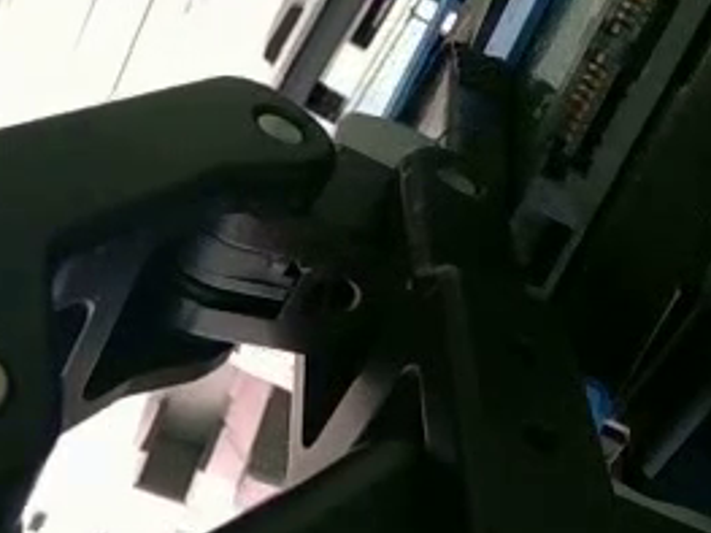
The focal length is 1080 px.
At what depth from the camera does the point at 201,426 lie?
66.0 centimetres

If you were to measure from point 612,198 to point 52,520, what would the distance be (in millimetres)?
672

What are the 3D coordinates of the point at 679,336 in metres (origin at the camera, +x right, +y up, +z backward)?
(0.039, -0.008, -0.125)

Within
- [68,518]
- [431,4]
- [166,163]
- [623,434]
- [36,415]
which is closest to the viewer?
[36,415]

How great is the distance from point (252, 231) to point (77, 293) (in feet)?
0.065

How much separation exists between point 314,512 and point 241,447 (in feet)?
1.886

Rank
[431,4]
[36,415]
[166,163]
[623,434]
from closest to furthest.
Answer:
[36,415]
[166,163]
[623,434]
[431,4]

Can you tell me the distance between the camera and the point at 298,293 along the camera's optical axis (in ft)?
0.367

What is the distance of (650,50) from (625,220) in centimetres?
1.9

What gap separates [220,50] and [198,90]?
42.6 centimetres

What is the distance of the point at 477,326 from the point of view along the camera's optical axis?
92 millimetres

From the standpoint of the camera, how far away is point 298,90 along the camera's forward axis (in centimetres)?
33.8

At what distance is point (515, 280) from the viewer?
10.1cm

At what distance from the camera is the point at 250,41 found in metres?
0.520

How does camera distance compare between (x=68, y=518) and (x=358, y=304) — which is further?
(x=68, y=518)

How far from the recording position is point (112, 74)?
541mm

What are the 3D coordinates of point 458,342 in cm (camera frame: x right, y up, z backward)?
(0.9, -0.6, -8.9)

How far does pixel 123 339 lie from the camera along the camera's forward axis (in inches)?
4.13

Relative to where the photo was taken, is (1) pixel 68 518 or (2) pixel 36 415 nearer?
(2) pixel 36 415

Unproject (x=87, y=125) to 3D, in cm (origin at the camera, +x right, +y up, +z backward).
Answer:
(-2.4, 1.3, -10.0)

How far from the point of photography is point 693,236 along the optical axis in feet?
0.392

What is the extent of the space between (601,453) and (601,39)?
5.6 centimetres
